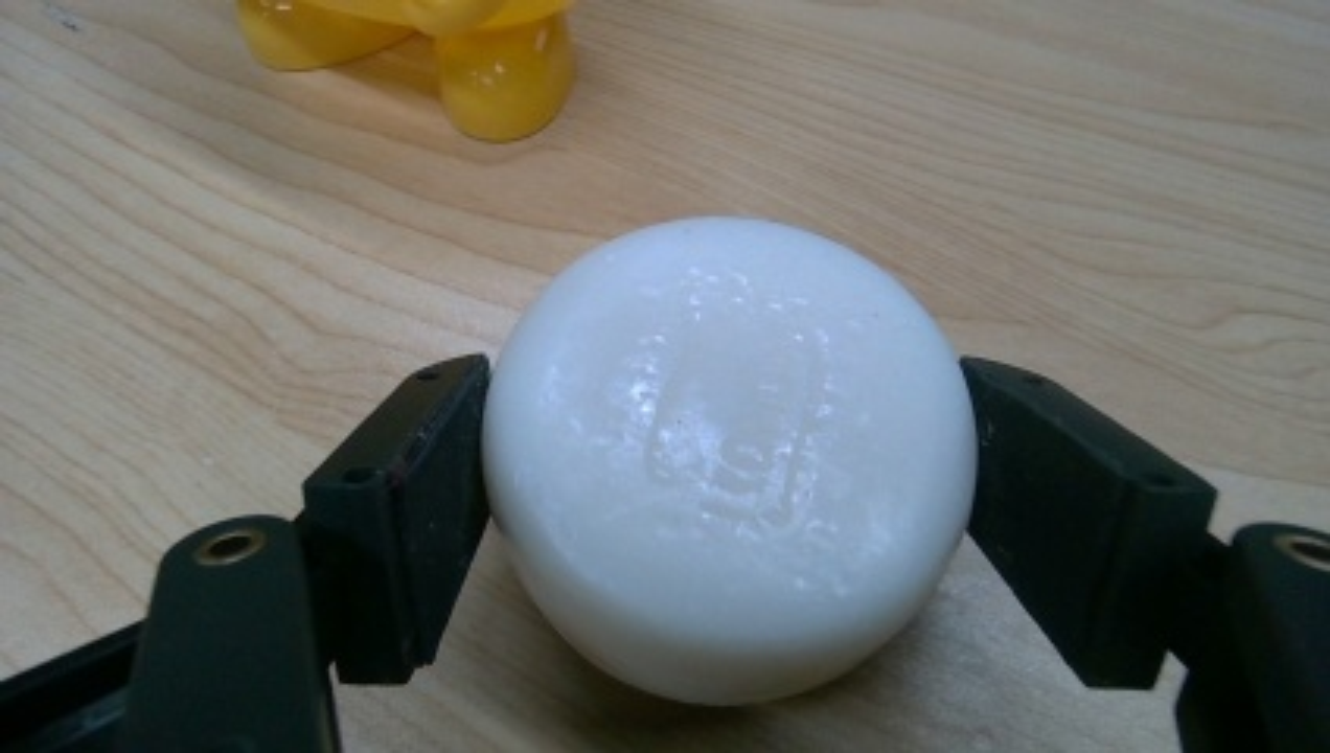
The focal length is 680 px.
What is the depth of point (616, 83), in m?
0.173
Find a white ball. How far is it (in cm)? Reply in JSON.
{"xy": [732, 418], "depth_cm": 7.4}
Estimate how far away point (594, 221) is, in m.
0.149
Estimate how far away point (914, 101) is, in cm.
17.2
